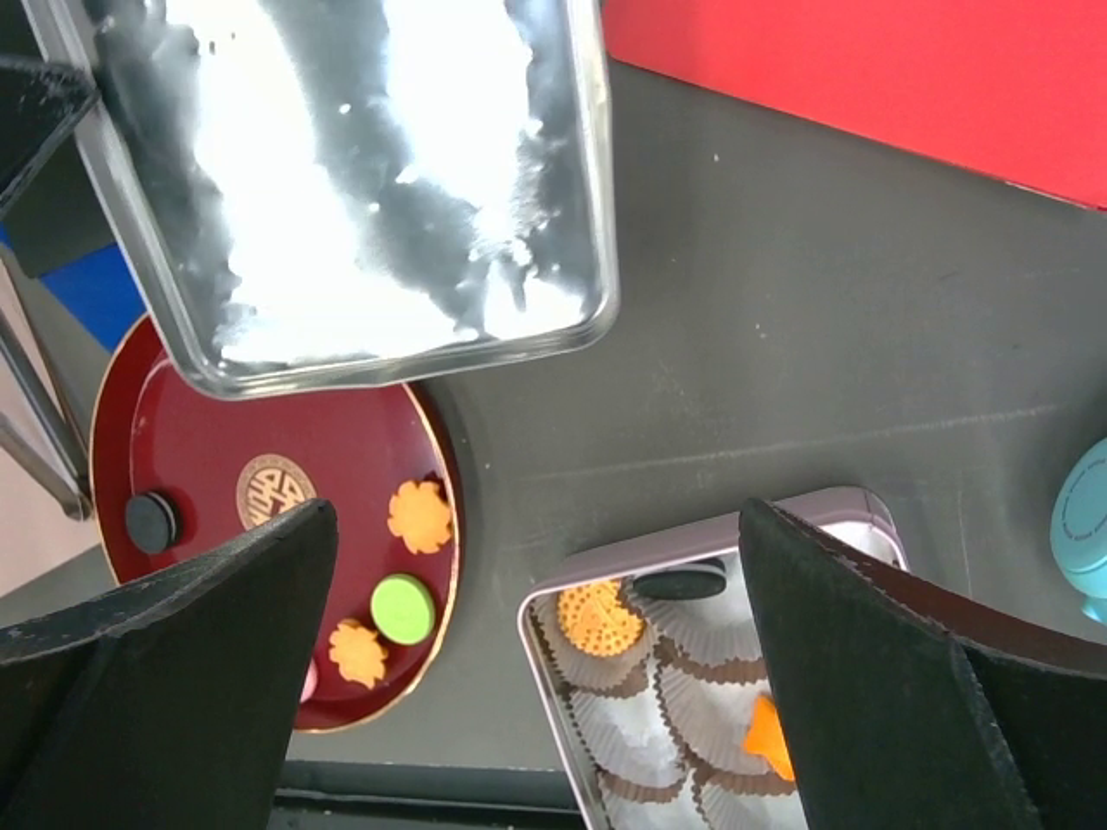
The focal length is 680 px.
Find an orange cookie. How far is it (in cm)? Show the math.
Pixel: (358, 657)
Opposite edges: (336, 631), (383, 679)
Span in pixels = √((383 − 336)² + (679 − 631)²) = 67 px
Physical span ≈ 4.4 cm
Depth = focal length × physical span ÷ span in pixels = 680 × 4.4 ÷ 67 = 44.7 cm
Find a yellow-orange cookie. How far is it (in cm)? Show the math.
Pixel: (597, 623)
Opposite edges: (567, 639), (621, 603)
Span in pixels = √((621 − 567)² + (639 − 603)²) = 65 px
Physical span ≈ 3.7 cm
Depth = focal length × physical span ÷ span in pixels = 680 × 3.7 ÷ 65 = 38.7 cm
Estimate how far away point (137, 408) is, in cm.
47.9
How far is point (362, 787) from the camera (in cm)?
48.7
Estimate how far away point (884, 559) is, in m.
0.289
